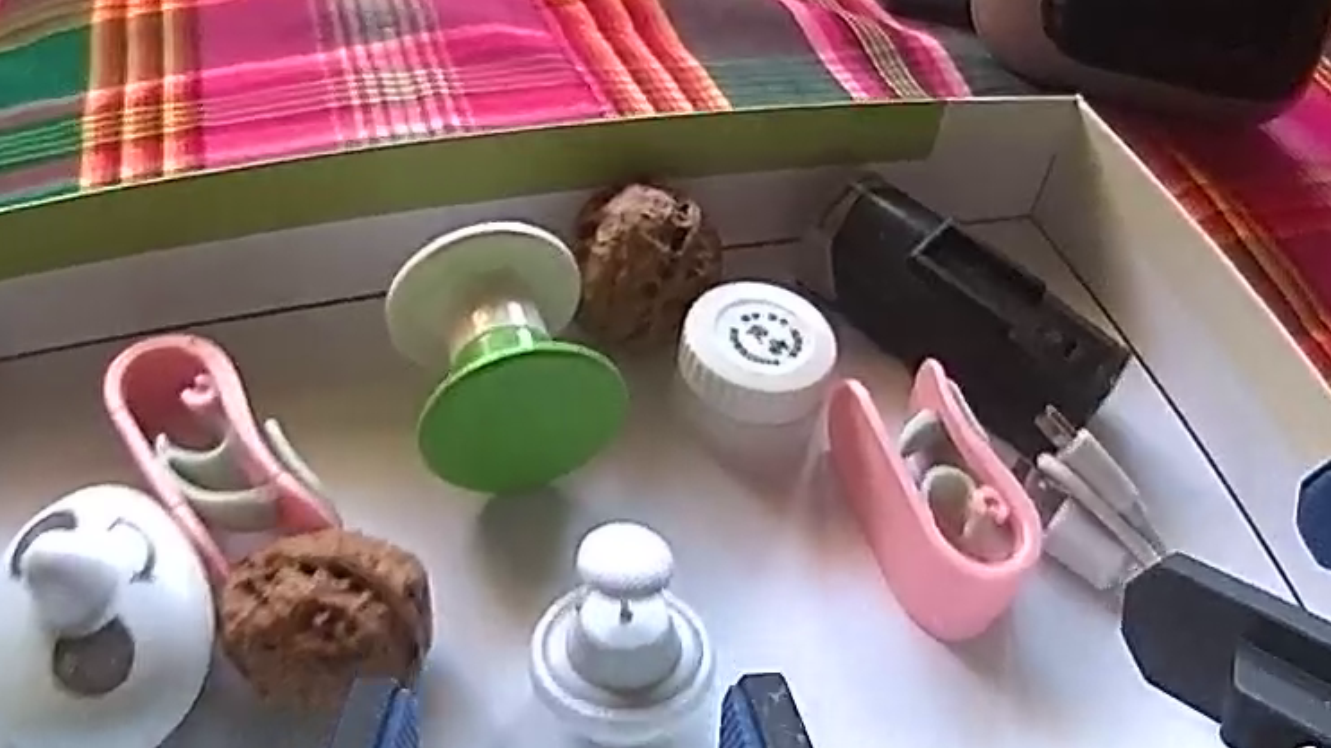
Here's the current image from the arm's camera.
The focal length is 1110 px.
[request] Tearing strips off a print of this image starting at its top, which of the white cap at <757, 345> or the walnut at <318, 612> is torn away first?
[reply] The white cap.
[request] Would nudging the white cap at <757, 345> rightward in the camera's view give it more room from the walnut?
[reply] Yes.
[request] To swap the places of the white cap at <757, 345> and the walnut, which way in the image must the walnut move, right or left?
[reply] Right.
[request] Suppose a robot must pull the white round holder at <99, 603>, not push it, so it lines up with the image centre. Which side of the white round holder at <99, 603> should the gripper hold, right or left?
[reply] Right.
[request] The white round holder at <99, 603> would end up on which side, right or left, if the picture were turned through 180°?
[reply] Right.
